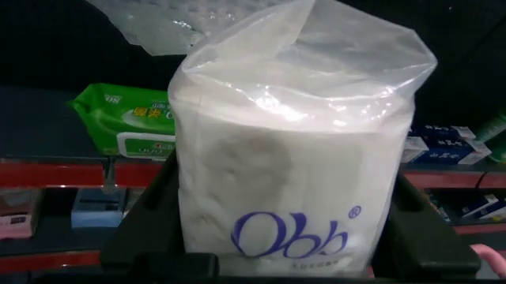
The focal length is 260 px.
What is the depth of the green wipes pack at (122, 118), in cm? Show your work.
Real size ≈ 9.1 cm
Edge pixels: (119, 153), (126, 87)
Size in pixels = √((126 − 119)² + (153 − 87)²) = 66 px
Depth = focal length × real size ÷ size in pixels = 260 × 9.1 ÷ 66 = 35.8 cm
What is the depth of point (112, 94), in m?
0.340
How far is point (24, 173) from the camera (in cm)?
37.0
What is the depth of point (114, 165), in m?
0.392
